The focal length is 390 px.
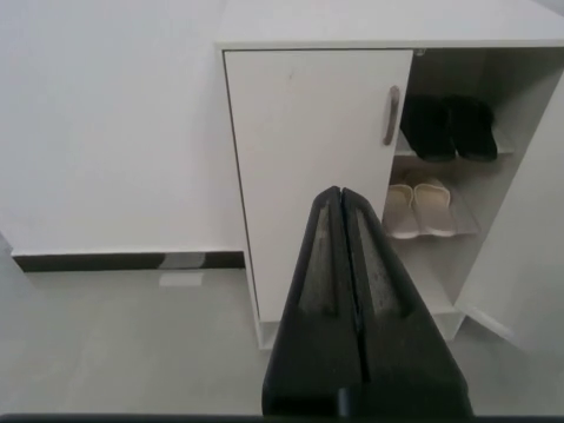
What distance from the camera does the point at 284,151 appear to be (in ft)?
2.109

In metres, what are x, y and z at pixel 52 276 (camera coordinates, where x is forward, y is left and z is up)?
(1.330, 0.769, -0.218)

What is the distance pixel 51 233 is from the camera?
123.3 cm

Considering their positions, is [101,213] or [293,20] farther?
[101,213]

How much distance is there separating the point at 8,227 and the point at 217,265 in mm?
633

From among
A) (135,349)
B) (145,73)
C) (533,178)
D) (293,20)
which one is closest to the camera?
(293,20)

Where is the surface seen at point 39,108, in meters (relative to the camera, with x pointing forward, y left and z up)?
(0.952, 0.577, 0.245)

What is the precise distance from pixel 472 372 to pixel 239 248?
0.797 meters

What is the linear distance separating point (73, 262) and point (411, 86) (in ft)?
3.861

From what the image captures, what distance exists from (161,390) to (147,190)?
1.800 feet

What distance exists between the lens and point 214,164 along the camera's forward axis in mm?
1064

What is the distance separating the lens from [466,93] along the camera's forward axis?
921mm

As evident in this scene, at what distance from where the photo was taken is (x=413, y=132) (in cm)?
77.7

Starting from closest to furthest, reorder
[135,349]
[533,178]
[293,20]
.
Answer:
[293,20], [533,178], [135,349]

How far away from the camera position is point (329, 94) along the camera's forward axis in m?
0.581

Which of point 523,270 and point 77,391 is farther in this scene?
point 77,391

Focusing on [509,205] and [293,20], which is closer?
[293,20]

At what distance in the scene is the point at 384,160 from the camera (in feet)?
2.207

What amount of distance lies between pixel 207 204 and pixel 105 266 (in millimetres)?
463

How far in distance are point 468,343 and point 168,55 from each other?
1113 mm

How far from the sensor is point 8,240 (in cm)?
124.5

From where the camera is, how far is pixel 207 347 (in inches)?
44.21

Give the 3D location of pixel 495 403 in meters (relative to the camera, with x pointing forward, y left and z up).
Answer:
(0.964, -0.567, -0.512)
